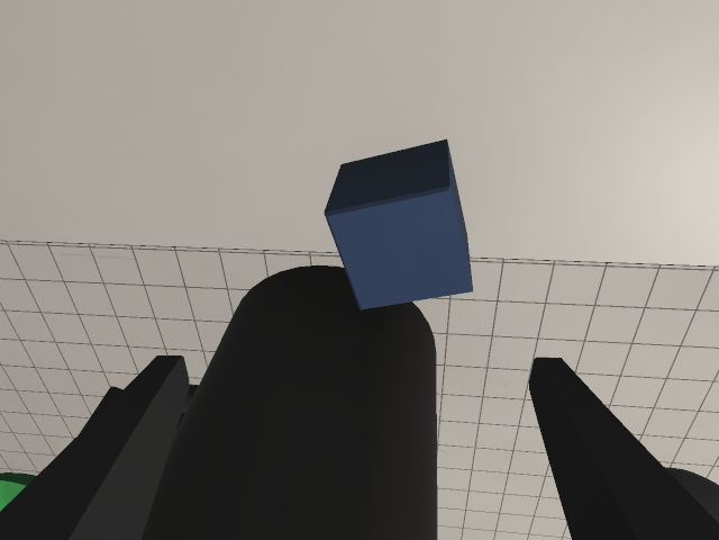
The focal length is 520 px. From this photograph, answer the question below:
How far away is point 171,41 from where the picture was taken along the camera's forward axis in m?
0.143

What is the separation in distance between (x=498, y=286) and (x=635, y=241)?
0.044m

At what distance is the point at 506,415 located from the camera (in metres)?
0.212

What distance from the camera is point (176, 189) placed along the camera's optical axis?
0.170 meters

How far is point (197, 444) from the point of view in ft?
0.416

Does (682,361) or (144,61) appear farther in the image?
(682,361)

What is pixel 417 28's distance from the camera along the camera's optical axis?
13.4 centimetres

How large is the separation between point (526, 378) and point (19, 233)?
195mm

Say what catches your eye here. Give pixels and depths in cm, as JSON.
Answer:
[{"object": "cube", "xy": [400, 226], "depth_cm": 13.1}, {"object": "mug", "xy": [308, 422], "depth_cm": 12.6}]

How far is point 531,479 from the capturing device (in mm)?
234

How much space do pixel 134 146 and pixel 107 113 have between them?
12 mm

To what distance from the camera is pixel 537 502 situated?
0.243 m

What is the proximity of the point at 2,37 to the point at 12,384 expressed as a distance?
159 mm

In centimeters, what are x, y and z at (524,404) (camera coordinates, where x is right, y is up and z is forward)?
(6.6, -5.4, 20.7)

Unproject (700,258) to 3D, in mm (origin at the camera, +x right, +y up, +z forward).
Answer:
(106, 4, 162)

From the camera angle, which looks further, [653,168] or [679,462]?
[679,462]

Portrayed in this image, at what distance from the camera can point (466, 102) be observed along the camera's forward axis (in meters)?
0.143

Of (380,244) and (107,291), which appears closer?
(380,244)
